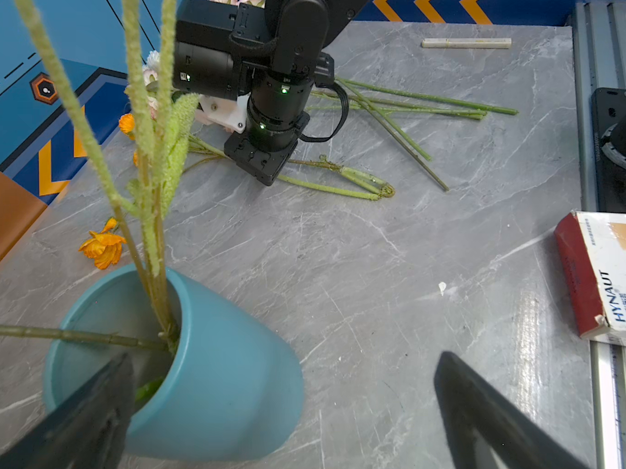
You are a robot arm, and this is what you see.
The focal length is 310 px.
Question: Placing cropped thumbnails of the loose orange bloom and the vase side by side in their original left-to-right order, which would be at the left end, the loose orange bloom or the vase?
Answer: the loose orange bloom

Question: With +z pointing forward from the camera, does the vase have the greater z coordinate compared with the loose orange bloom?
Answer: no

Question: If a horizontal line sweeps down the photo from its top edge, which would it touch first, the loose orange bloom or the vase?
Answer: the loose orange bloom

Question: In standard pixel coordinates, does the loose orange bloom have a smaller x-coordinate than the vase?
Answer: yes

